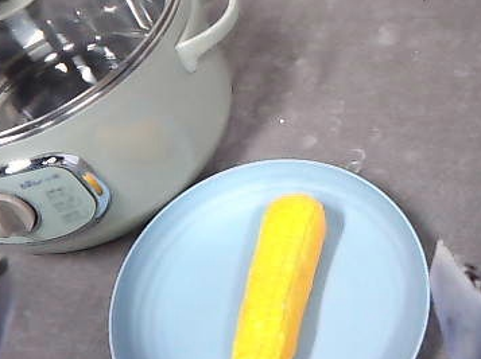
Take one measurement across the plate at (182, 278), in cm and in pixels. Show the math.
Real size ~ 19.7 cm
Opposite edges: (114, 292), (426, 321)
Size in the image = sqrt((426 - 114)**2 + (321 - 292)**2) = 313 px
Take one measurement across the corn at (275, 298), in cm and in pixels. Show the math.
Real size ~ 3.7 cm
Opposite edges: (245, 291), (305, 306)
Size in the image = sqrt((305 - 245)**2 + (306 - 291)**2) = 62 px
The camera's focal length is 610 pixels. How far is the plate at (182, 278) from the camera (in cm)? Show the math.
Distance = focal length * real size / size in the image = 610 * 19.7 / 313 = 38.4 cm
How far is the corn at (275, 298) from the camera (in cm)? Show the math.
Distance = focal length * real size / size in the image = 610 * 3.7 / 62 = 36.4 cm
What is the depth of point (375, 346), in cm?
35.1
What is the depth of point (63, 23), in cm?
53.0
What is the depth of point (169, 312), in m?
0.403
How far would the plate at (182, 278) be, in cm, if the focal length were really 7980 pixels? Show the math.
Distance = focal length * real size / size in the image = 7980 * 19.7 / 313 = 502.3 cm
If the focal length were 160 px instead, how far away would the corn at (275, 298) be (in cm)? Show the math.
Distance = focal length * real size / size in the image = 160 * 3.7 / 62 = 9.5 cm
